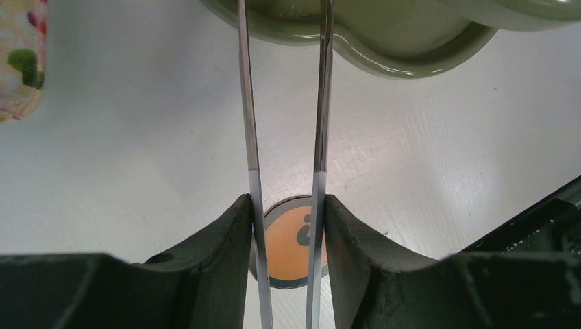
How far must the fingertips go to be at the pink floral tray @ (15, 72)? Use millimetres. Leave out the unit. 170
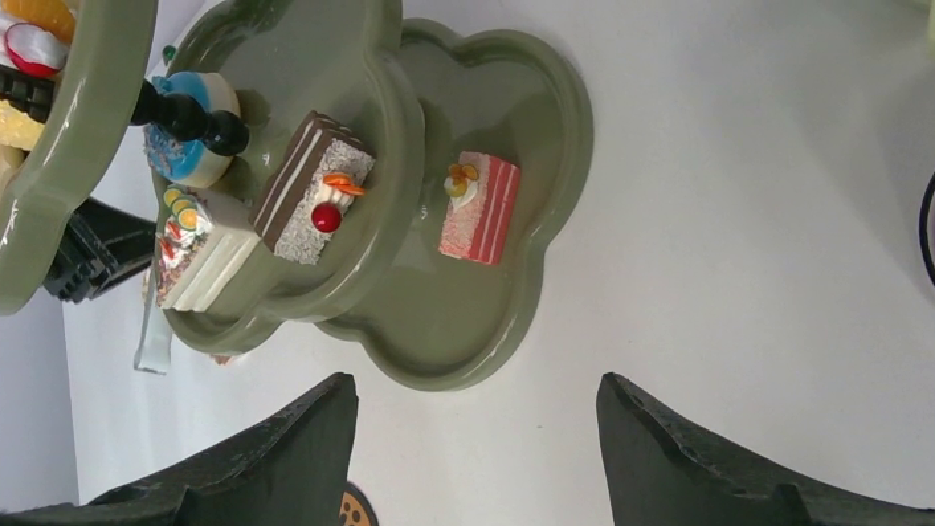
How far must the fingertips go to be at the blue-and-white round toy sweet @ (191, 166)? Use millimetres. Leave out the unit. 253
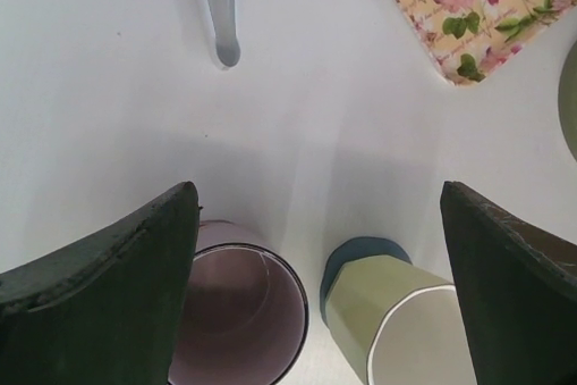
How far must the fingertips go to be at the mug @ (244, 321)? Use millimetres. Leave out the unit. 227
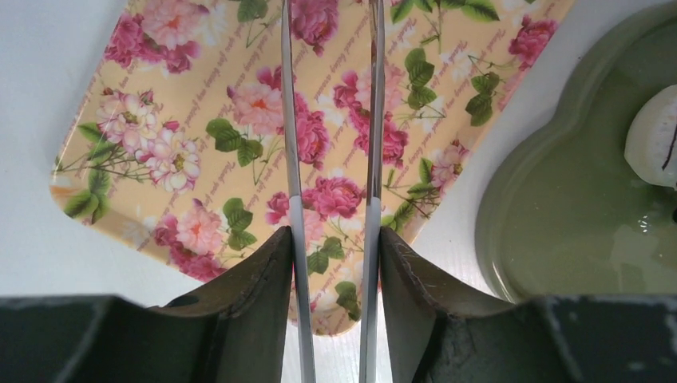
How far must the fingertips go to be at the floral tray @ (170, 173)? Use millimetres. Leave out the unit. 129
